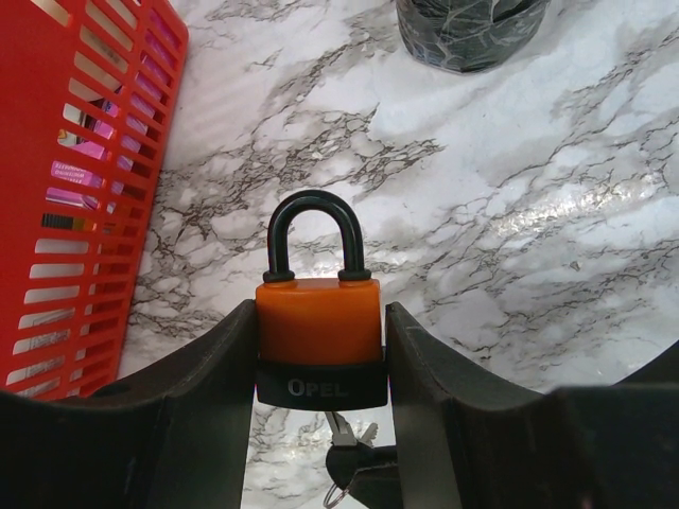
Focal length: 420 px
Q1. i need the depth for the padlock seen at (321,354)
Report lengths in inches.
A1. 5.3 inches.

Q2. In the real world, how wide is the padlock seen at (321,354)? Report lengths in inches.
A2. 1.6 inches.

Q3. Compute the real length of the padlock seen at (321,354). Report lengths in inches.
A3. 2.8 inches.

